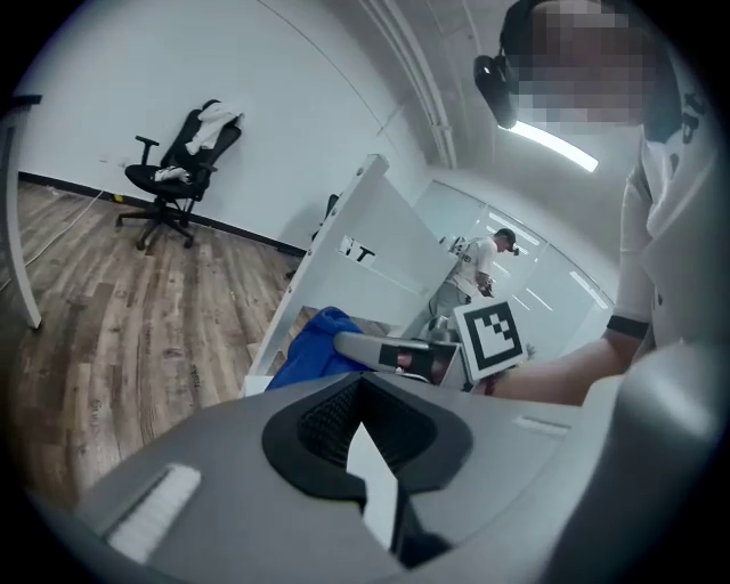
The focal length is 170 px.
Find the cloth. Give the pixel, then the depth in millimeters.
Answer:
(306, 348), 198 millimeters

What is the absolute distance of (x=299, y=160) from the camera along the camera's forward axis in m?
1.59

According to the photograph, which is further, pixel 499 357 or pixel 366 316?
pixel 366 316

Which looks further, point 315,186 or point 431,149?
point 431,149

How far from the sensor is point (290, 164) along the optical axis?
1.56 metres

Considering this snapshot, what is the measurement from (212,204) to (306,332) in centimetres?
198.7

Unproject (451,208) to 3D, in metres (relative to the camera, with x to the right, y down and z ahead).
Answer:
(1.564, -1.360, 2.584)

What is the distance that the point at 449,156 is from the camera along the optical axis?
2295mm

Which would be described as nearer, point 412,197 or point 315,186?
point 315,186

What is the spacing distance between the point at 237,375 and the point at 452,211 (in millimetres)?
3324

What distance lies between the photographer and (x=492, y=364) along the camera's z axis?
121 mm

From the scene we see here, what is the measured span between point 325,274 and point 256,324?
90.7 centimetres

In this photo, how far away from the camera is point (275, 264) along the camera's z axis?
1.71m

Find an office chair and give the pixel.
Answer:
(177,171)

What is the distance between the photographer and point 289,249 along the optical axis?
87.34 inches

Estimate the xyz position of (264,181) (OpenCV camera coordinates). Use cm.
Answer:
(-99.9, -111.8, 151.7)

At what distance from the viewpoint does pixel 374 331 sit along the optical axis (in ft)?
6.08

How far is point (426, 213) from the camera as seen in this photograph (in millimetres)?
2823

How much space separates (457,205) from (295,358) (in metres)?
3.26
